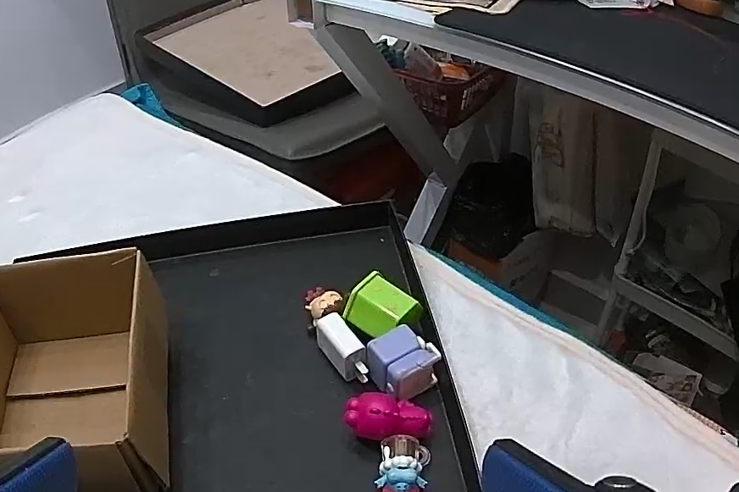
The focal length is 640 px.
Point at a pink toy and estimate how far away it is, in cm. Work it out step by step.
Pixel: (375, 414)
Opposite edges: (344, 415), (430, 417)
Apparent size = sqrt((430 - 344)**2 + (417 - 415)**2) = 86 px
Real size ~ 6.5 cm
Distance from the camera = focal length * real size / apparent size = 640 * 6.5 / 86 = 48.4 cm
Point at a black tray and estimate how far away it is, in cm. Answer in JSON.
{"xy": [270, 479], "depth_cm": 46.9}
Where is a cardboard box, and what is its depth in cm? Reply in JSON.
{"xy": [63, 345], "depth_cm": 57.6}
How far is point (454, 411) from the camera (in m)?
0.475
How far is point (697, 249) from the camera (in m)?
0.751
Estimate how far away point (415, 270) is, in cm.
56.5
